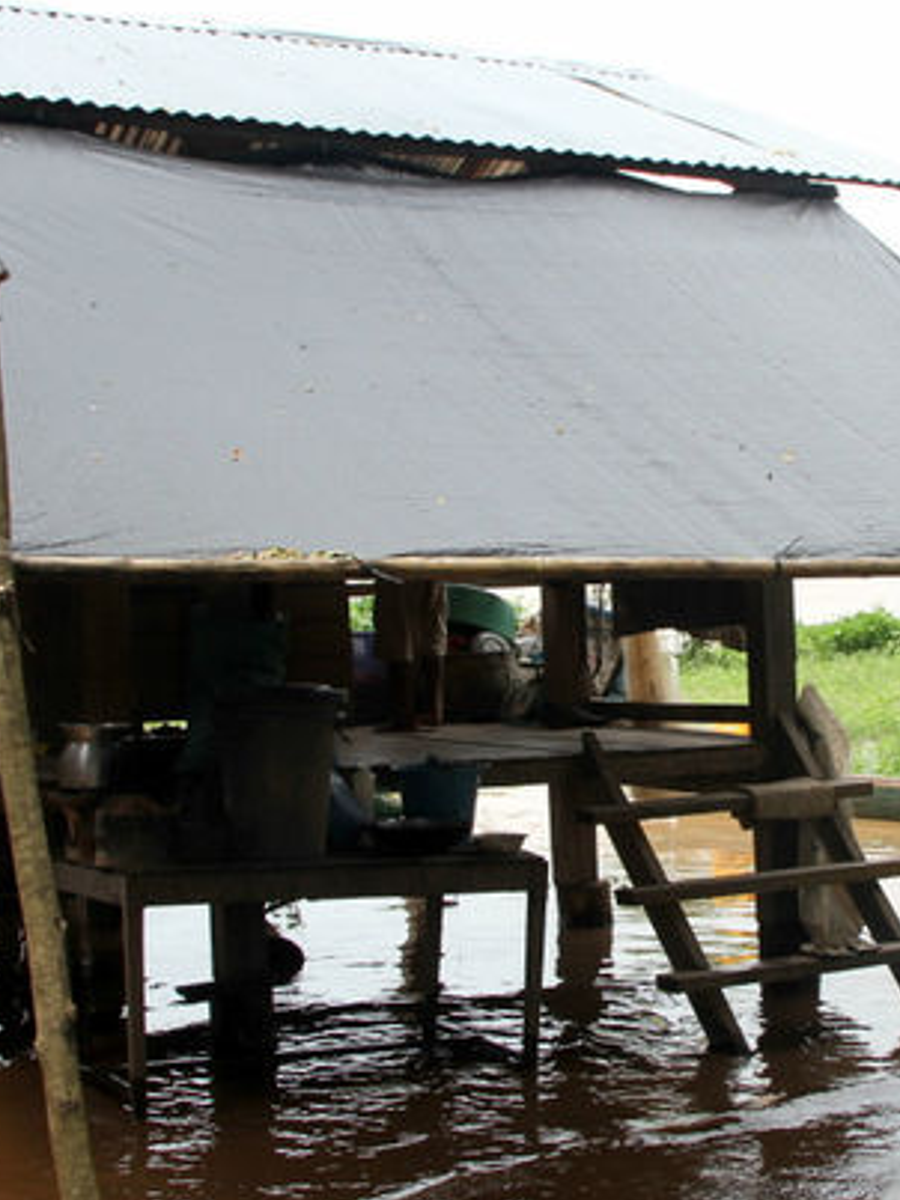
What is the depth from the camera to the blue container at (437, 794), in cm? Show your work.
Edges: (395, 787), (479, 787)
True size across the view ≈ 32.0 cm
Size in pixels = 479 − 395 = 84 px
Focal length ≈ 2010 px
Distance = focal length × true size / size in pixels = 2010 × 32.0 / 84 = 765.7 cm
